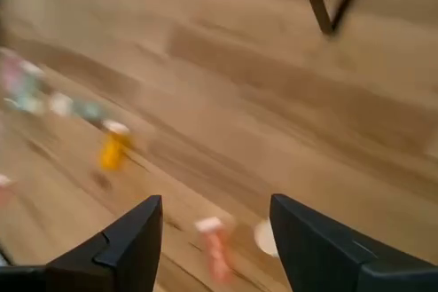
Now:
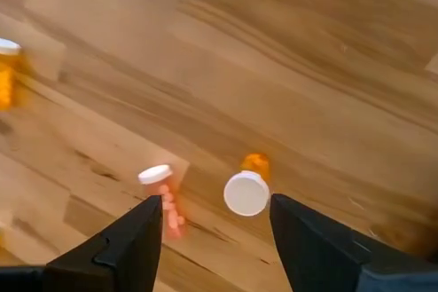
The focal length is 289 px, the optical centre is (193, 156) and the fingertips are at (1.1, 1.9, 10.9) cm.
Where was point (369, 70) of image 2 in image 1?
[378, 152]
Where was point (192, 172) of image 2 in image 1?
[241, 228]
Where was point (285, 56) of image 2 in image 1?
[313, 141]
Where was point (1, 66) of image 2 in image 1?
[114, 142]
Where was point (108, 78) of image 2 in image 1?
[184, 151]
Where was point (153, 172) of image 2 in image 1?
[206, 222]
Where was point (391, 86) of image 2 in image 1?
[397, 165]
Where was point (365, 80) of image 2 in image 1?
[375, 160]
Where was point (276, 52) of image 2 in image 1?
[306, 138]
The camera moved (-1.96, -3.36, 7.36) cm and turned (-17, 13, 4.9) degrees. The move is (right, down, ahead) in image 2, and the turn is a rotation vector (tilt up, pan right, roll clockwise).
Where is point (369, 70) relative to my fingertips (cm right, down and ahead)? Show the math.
Match in image 1: (378, 152)
Lens distortion: small
With the camera's turn undone = (378, 152) rotated by (17, -13, -4.9) degrees = (298, 56)
Parallax in x = 298 − 369 = -71 px
Pixels from centre = 298 − 193 = 105 px
Depth = (focal length × move right − pixels from centre × move ahead) ÷ parallax = (289 × (-1.96) − 105 × 7.36) ÷ (-71) = (-566.44 − 772.8) ÷ (-71) = -1339.24 ÷ (-71) = 18.9 cm
Right of the camera = (x − centre x) × depth ÷ focal length = (369 − 193) × 18.9 ÷ 289 = 11.5 cm
Down from the camera = (y − centre y) × depth ÷ focal length = (70 − 156) × 18.9 ÷ 289 = -5.6 cm
From the fingertips = (right, down, depth) − fingertips = (11.5, -5.6, 18.9) − (1.1, 1.9, 10.9) = (10.4, -7.5, 8.0) cm
Between the fingers? no
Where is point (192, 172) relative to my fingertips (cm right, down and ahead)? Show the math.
Match in image 1: (241, 228)
Lens distortion: small
With the camera's turn undone = (241, 228) rotated by (17, -13, -4.9) degrees = (176, 139)
Parallax in y = 139 − 172 = -33 px
Pixels from centre = 139 − 156 = -17 px
Depth = (focal length × move down − pixels from centre × move ahead) ÷ parallax = (289 × (-3.36) − (-17) × 7.36) ÷ (-33) = (-971.04 − (-125.12)) ÷ (-33) = -845.92 ÷ (-33) = 25.6 cm
Right of the camera = (x − centre x) × depth ÷ focal length = (192 − 193) × 25.6 ÷ 289 = -0.1 cm
Down from the camera = (y − centre y) × depth ÷ focal length = (172 − 156) × 25.6 ÷ 289 = 1.4 cm
From the fingertips = (right, down, depth) − fingertips = (-0.1, 1.4, 25.6) − (1.1, 1.9, 10.9) = (-1.2, -0.5, 14.7) cm
Between the fingers? no
